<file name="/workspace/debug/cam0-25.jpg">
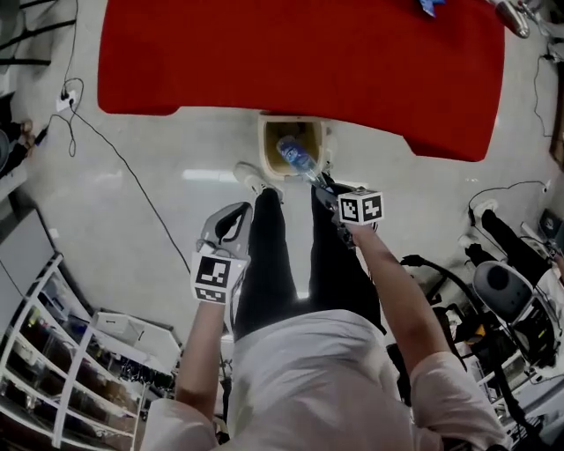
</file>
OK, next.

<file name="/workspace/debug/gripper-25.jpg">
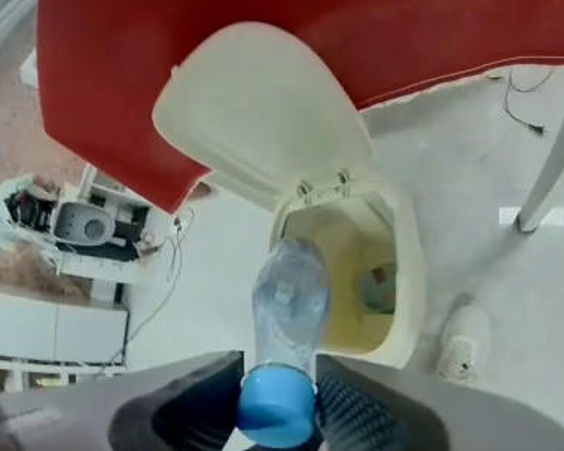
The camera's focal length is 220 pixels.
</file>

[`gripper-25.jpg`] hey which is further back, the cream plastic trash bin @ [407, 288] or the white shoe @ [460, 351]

The white shoe.

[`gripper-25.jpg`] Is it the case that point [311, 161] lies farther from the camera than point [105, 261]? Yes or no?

No.

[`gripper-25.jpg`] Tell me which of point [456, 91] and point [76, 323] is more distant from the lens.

Point [76, 323].

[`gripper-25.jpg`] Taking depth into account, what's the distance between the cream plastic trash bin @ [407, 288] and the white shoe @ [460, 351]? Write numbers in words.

Thirty-four centimetres.

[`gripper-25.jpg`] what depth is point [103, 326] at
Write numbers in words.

One hundred sixty centimetres.

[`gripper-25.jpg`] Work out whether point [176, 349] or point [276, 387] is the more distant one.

Point [176, 349].

